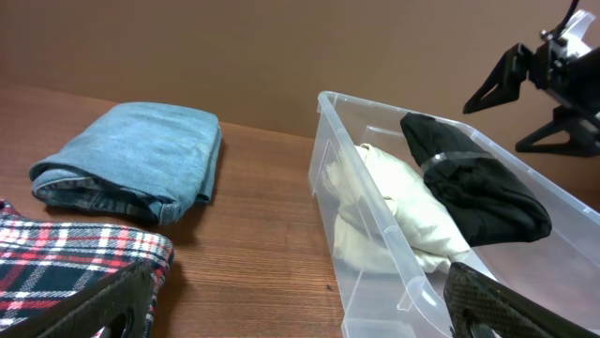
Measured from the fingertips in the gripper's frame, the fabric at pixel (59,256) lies 17.9 cm left, 8.5 cm down and 10.1 cm forward.
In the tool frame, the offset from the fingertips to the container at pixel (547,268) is 28.8 cm right, 18.6 cm down and 19.5 cm forward.
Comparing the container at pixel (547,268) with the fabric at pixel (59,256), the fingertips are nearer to the fabric.
